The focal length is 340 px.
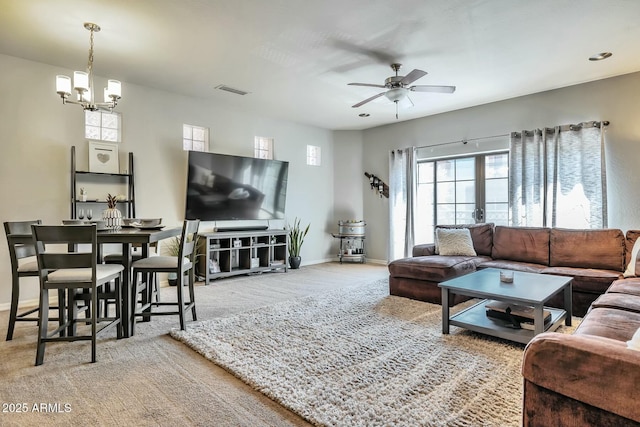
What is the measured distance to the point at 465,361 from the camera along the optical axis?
233 cm

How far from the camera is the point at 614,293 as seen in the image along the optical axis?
267cm

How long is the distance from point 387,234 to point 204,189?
356cm

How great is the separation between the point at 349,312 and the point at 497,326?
1.36 metres

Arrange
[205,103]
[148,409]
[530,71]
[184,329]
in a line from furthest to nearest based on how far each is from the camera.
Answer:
[205,103], [530,71], [184,329], [148,409]

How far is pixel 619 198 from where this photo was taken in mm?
4293

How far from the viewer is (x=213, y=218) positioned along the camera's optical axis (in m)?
5.32

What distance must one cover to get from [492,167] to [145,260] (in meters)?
5.09

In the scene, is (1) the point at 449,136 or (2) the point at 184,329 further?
(1) the point at 449,136

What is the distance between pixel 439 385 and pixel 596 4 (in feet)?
10.5

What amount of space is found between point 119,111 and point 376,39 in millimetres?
3416

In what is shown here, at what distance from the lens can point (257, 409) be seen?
5.91ft

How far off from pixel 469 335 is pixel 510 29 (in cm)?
277

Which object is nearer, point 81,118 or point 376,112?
point 81,118

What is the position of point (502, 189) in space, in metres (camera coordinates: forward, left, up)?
(5.33, -2.87, 0.38)

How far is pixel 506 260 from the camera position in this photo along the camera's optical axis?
437cm

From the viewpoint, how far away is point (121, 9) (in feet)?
9.14

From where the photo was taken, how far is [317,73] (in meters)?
4.18

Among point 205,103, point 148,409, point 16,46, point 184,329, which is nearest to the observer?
point 148,409

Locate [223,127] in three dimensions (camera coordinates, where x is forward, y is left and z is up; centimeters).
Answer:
(555, 158, 141)

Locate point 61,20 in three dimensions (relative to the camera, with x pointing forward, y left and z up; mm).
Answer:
(2961, 2257, 1685)

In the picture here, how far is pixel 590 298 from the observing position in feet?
10.8

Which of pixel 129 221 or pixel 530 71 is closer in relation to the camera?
pixel 129 221
